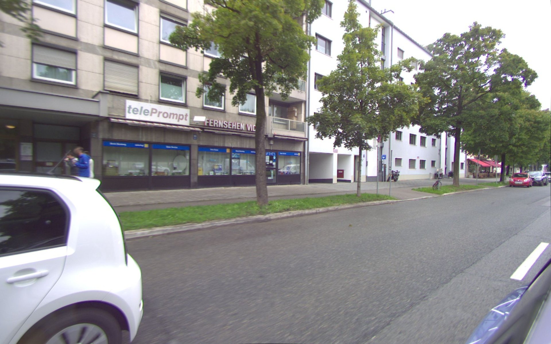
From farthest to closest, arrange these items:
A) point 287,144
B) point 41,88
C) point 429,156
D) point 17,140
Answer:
point 429,156 → point 287,144 → point 17,140 → point 41,88

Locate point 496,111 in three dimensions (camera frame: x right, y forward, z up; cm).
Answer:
(1587, 2014, 389)

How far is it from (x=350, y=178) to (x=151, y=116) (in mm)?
17277

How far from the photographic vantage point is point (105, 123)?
1214 centimetres

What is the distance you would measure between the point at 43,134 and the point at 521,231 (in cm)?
1762

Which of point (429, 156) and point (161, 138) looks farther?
point (429, 156)

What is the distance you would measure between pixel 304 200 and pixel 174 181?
6963mm

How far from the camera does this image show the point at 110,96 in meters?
12.2

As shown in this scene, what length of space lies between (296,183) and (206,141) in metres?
7.46

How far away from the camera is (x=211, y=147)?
1567 centimetres

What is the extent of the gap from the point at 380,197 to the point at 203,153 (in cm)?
950

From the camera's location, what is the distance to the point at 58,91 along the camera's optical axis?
11.1 m

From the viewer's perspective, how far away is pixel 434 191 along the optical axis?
62.6ft

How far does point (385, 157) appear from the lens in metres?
27.5

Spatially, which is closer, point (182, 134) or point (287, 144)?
point (182, 134)

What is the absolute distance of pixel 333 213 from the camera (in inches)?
393

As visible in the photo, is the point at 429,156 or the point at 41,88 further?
the point at 429,156

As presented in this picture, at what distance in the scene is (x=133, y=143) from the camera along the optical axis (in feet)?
42.7

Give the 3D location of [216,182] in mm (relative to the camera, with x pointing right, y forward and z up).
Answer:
(-3101, 15896, -746)

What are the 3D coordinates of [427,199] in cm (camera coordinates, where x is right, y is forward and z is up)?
(827, 1510, -156)

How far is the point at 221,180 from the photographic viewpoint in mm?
16120

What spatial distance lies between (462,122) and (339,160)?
10.1 m

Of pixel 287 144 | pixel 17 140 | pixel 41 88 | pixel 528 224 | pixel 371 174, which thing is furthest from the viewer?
pixel 371 174
